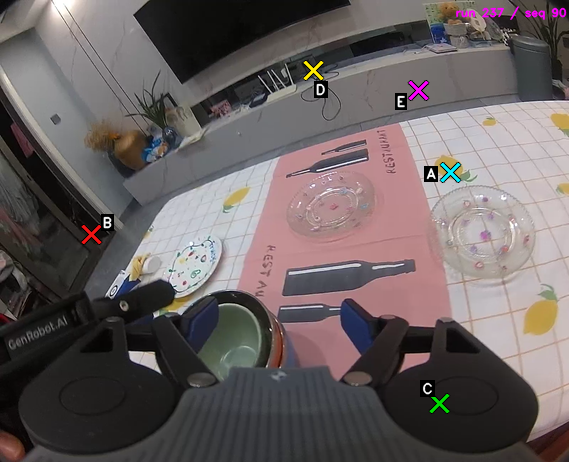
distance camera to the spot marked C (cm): 4.3
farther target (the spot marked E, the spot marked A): spot marked E
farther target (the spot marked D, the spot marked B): spot marked B
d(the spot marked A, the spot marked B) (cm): 289.5
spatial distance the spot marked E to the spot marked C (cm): 159.9
